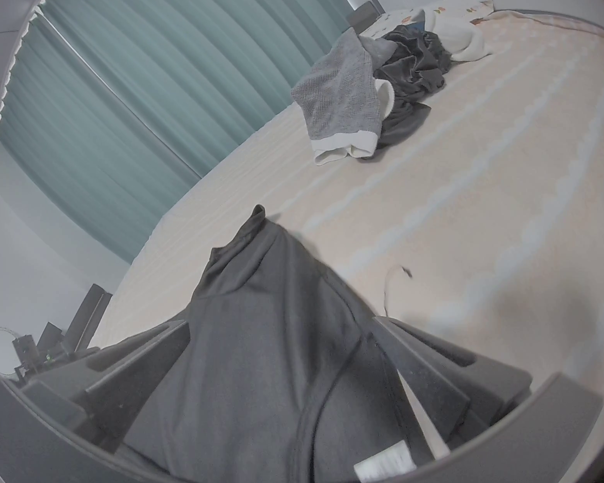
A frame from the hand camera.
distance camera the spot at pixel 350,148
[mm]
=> 243 millimetres
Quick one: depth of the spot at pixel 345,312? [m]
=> 0.145 metres
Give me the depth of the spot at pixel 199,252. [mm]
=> 388 millimetres
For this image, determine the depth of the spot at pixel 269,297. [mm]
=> 197 millimetres
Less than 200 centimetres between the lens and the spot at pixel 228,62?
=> yes
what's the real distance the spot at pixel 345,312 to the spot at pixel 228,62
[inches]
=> 61.1 inches
